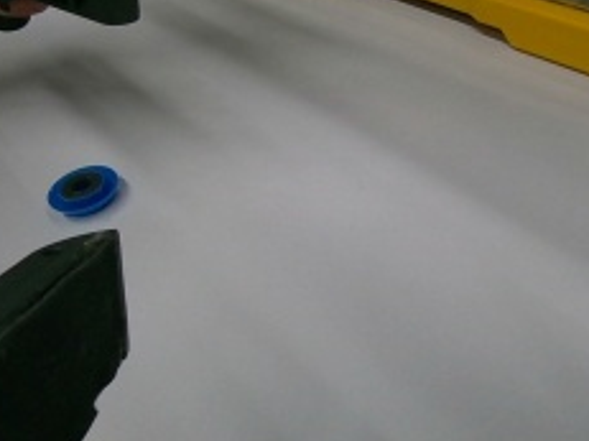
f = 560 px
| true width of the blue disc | 0.028 meters |
